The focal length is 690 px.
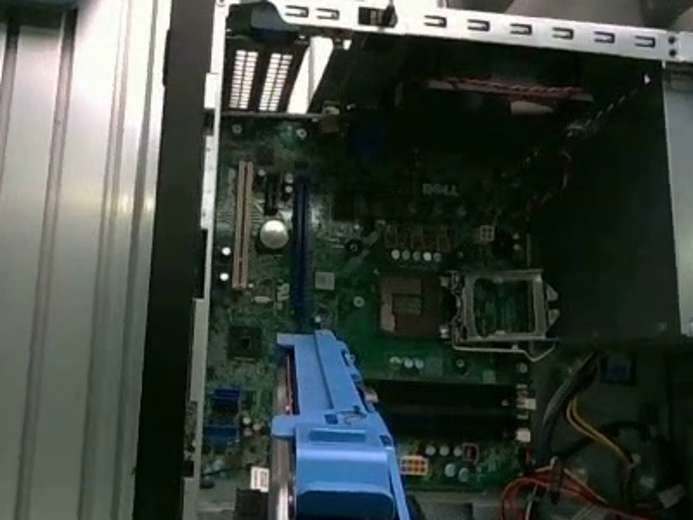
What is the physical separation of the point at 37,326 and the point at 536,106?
0.344 metres

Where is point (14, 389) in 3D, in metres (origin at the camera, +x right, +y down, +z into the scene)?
(-0.218, 0.085, 0.430)

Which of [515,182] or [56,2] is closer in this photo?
[56,2]

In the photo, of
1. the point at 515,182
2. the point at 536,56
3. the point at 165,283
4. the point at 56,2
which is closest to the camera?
the point at 165,283

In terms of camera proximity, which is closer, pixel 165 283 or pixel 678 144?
pixel 165 283

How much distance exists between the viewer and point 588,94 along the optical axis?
36.8cm

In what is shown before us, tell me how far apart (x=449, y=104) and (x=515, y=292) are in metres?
0.166

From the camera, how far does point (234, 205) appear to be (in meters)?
0.464

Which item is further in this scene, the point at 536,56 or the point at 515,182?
the point at 515,182

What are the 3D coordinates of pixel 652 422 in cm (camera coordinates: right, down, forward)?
(21.6, 11.5, 51.5)

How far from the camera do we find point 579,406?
1.660 ft

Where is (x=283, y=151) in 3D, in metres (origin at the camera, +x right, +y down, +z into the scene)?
(-0.045, -0.076, 0.482)

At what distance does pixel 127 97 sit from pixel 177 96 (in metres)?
0.192

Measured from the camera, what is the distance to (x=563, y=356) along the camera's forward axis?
510mm

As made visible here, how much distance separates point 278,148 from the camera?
0.482 metres

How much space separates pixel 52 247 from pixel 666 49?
385 mm

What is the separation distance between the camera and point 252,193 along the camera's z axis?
1.545 ft

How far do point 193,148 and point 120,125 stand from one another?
7.74 inches

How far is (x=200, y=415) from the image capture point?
0.293 meters

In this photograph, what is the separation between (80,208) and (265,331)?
154 millimetres

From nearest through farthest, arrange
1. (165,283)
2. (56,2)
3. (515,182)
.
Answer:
1. (165,283)
2. (56,2)
3. (515,182)

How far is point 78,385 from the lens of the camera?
1.439 feet

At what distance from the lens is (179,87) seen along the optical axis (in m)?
0.306
